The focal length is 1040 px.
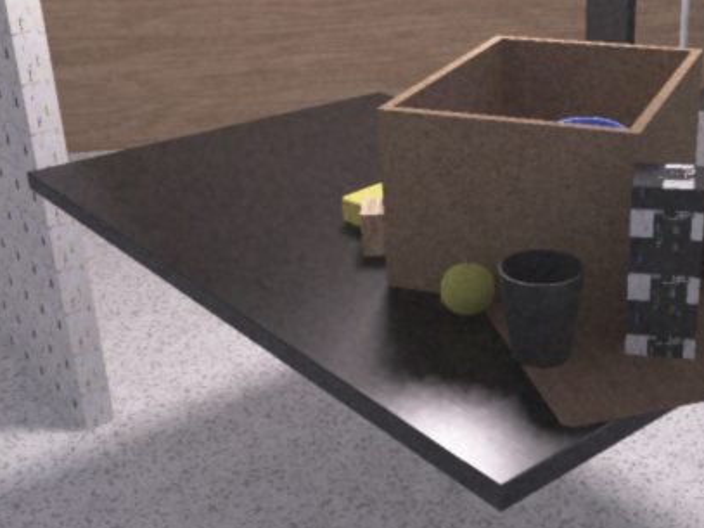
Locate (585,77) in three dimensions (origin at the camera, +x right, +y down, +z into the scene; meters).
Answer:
(0.330, -0.265, 1.442)

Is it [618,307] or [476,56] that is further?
[476,56]

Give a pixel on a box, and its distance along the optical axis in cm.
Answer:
(665, 260), 101.3 cm

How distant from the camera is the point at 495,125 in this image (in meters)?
1.114

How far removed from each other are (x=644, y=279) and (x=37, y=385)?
1712 millimetres

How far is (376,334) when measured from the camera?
45.40 inches

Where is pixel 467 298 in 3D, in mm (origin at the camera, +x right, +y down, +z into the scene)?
(128, 38, 1146)

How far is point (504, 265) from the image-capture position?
3.495 ft

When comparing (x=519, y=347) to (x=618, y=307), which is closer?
(x=519, y=347)

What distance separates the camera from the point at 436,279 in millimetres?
1228

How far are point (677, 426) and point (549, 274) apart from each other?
110.5cm

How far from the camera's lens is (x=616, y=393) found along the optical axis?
100.2 centimetres

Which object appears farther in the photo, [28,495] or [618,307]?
[28,495]

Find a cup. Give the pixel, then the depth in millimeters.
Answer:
(542, 305), 1017 millimeters

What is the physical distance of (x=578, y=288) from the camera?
3.361 ft

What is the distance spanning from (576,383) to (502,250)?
0.206 metres

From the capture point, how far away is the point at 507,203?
1145 millimetres

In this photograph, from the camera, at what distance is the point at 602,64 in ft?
4.669

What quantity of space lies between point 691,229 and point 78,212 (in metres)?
0.938
